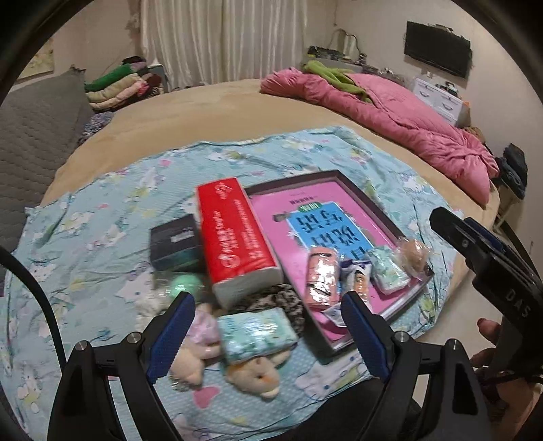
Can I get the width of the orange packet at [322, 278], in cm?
4.6cm
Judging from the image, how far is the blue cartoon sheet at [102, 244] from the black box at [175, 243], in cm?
21.9cm
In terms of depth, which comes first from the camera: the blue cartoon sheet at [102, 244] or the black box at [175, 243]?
the black box
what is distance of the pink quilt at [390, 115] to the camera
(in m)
0.672m
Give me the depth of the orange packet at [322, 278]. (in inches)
10.7in
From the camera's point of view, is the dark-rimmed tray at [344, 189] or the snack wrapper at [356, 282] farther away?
the dark-rimmed tray
